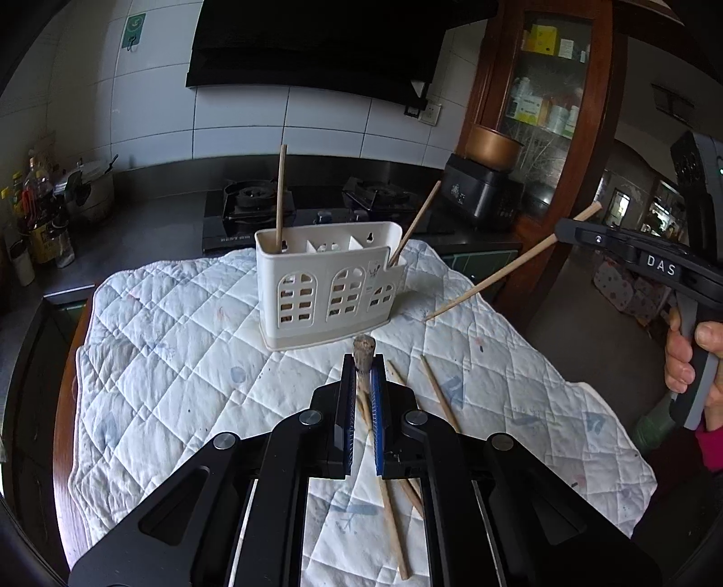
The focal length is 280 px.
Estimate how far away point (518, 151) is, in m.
0.835
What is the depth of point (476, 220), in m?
0.961
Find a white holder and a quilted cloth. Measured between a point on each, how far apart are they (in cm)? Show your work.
White holder: at (328, 289), depth ~ 32.6 cm
Quilted cloth: at (181, 352), depth ~ 30.8 cm
Offset in the image plane ~ 21.9 cm
Depth offset = 32.6 - 30.8 = 1.8 cm
Straight-line distance = sqrt(offset in the image plane**2 + depth offset**2) = sqrt(21.9**2 + 1.8**2) = 22.0 cm
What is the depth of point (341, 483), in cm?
23.0
